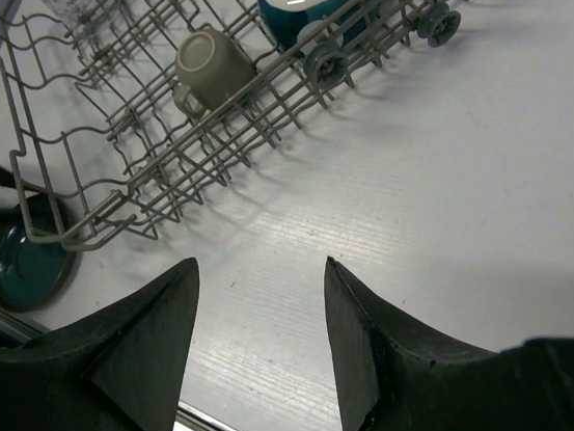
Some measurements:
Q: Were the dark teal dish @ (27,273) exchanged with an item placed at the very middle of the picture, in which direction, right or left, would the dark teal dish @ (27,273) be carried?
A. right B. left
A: A. right
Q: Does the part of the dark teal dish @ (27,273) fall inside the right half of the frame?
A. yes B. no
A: B. no
